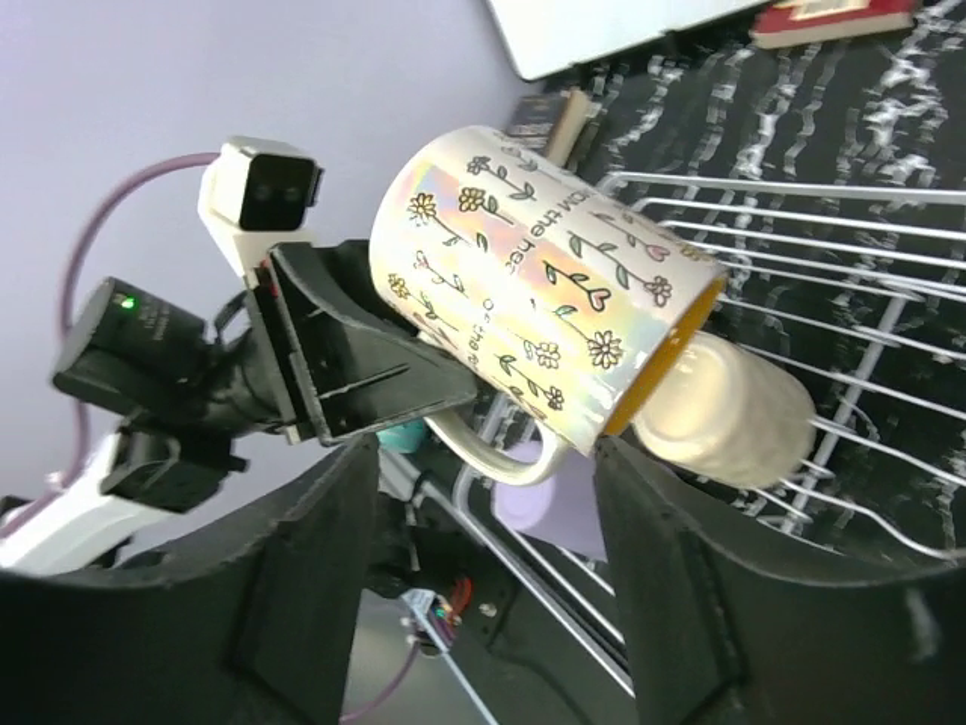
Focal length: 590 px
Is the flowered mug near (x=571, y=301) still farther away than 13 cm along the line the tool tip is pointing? no
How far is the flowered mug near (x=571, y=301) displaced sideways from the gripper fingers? Approximately 3 cm to the right.
